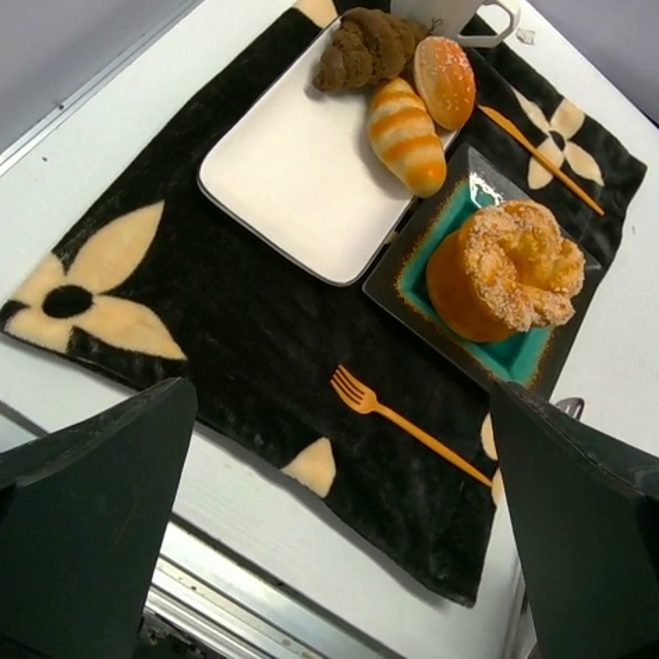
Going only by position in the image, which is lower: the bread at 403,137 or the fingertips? The fingertips.
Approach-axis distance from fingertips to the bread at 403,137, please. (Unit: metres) 0.346 metres.
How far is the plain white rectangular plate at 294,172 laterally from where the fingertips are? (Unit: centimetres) 5.3 centimetres left.
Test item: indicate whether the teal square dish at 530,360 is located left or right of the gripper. Right.
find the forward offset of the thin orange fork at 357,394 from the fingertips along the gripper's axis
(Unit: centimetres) 16.1 centimetres.
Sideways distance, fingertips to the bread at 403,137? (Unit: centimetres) 4.0 centimetres right.
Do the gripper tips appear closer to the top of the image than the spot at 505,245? No.
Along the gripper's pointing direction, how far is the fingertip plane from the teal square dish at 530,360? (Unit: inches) 9.0 inches.
